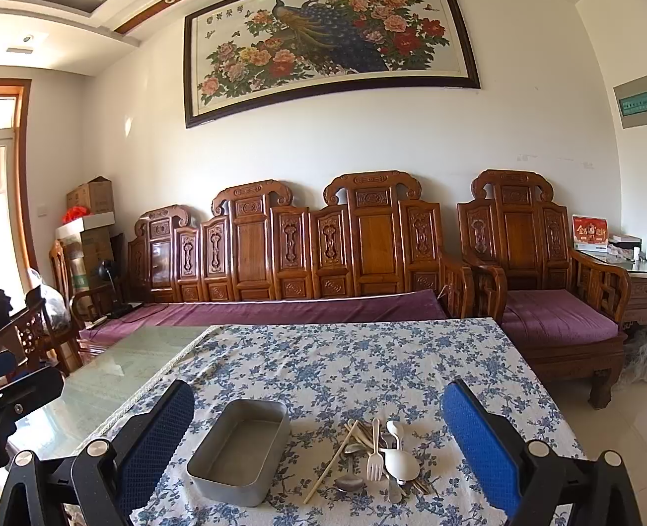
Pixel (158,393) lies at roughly 25 in from the camera.
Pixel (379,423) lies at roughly 20 in from the camera.
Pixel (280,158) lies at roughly 68 in from the camera.
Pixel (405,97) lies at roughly 59 in from the camera.
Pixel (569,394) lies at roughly 33 in from the camera.
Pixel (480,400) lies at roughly 20 in from the camera.
